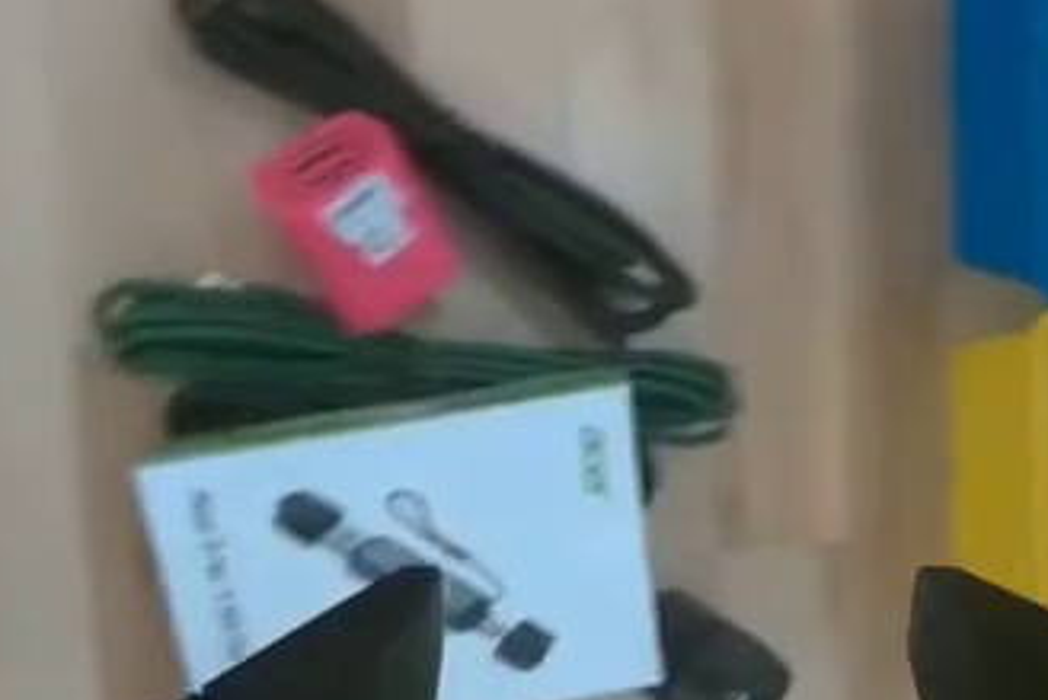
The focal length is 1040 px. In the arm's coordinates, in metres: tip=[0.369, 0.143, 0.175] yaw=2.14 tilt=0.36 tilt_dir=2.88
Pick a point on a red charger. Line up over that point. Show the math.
Red charger: at (340, 193)
Where the gripper would land: (463, 434)
Gap right in the picture ≈ -0.027 m
Gap up in the picture ≈ 0.056 m
Picture right, in the arm's axes = (cos(yaw), sin(yaw)) = (cos(2.14), sin(2.14)) = (-0.539, 0.842)
Picture up, in the arm's axes = (-sin(yaw), cos(yaw)) = (-0.842, -0.539)
Move = gap right * picture right + gap up * picture up = -0.027 * (-0.539, 0.842) + 0.056 * (-0.842, -0.539) = (-0.033, -0.053) m
New position = tip + move = (0.369, 0.143) + (-0.033, -0.053) = (0.336, 0.090) m
Length of the move = sqrt((-0.033)^2 + (-0.053)^2) = 0.062 m
Already lined up (within 0.02 m)? 0.062 >= 0.02, so no
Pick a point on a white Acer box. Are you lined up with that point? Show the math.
White Acer box: at (474, 484)
Where the gripper would land: (463, 434)
Gap right in the picture ≈ 0.003 m
Gap up in the picture ≈ -0.012 m
Picture right, in the arm's axes = (cos(yaw), sin(yaw)) = (cos(2.14), sin(2.14)) = (-0.539, 0.842)
Picture up, in the arm's axes = (-sin(yaw), cos(yaw)) = (-0.842, -0.539)
Move = gap right * picture right + gap up * picture up = 0.003 * (-0.539, 0.842) + (-0.012) * (-0.842, -0.539) = (0.008, 0.009) m
New position = tip + move = (0.369, 0.143) + (0.008, 0.009) = (0.377, 0.152) m
Length of the move = sqrt(0.008^2 + 0.009^2) = 0.012 m
Lined up (within 0.02 m)? 0.012 < 0.02, so yes
